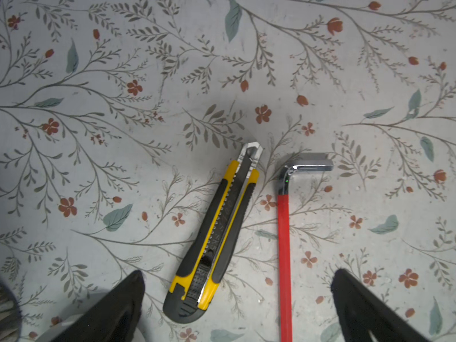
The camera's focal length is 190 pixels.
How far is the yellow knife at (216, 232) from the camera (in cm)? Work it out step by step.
Actual size ≈ 3.5 cm
Opposite edges: (201, 224), (236, 242)
Apparent size = √((236 - 201)² + (242 - 224)²) = 39 px
Depth = focal length × actual size / apparent size = 190 × 3.5 / 39 = 17.1 cm
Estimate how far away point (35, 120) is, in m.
0.190
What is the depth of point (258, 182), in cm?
18.5
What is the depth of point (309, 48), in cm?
18.6
